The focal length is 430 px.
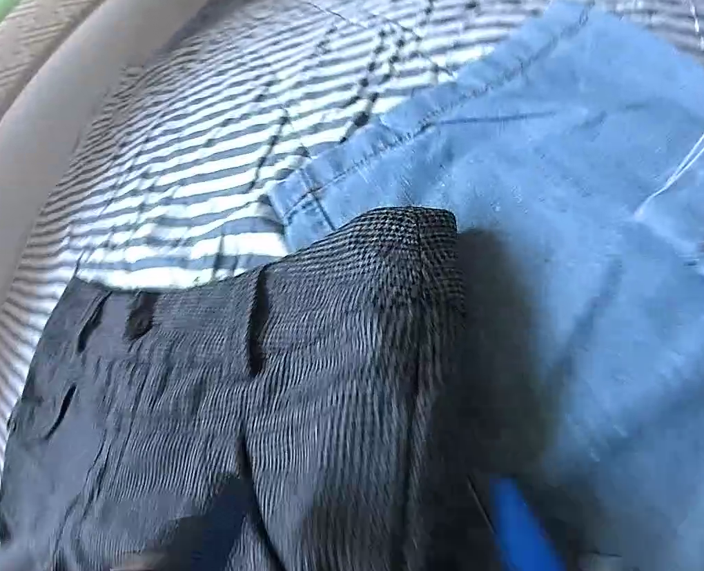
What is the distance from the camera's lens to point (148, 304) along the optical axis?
10.10 inches

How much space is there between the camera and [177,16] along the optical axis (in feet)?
2.536

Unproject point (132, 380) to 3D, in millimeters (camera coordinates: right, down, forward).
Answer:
(-133, 53, 228)

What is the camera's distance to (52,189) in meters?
0.626

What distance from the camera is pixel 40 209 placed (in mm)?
610

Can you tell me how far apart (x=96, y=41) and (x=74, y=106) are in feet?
0.478

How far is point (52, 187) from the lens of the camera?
627mm

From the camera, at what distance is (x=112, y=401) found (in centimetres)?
23.3

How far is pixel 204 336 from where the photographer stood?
20.8 centimetres

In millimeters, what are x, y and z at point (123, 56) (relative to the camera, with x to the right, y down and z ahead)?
(-467, -492, 694)

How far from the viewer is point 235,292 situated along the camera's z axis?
0.687 feet

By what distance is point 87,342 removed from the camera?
0.288 meters

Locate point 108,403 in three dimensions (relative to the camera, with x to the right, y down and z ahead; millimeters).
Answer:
(-160, 70, 235)
